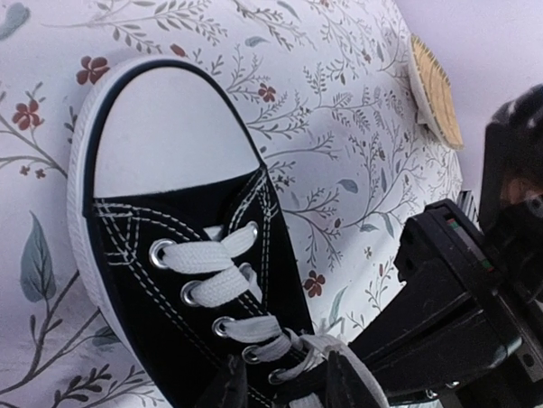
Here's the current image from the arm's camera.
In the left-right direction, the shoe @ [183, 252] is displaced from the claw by 3.1 centimeters left.
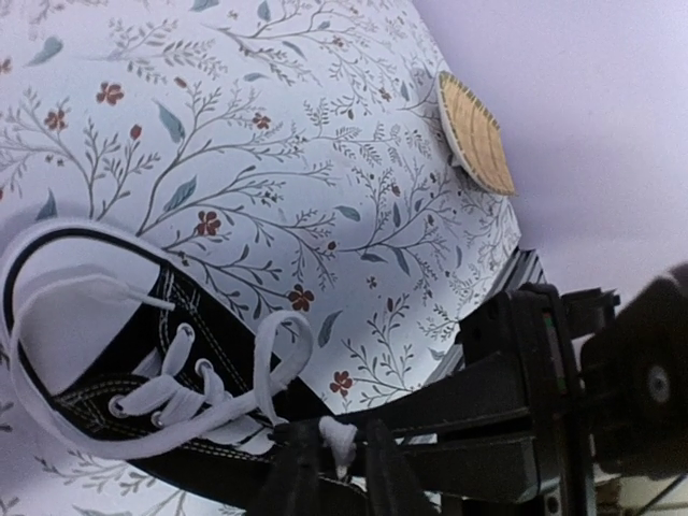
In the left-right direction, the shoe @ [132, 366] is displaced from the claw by 7.7 centimeters left.
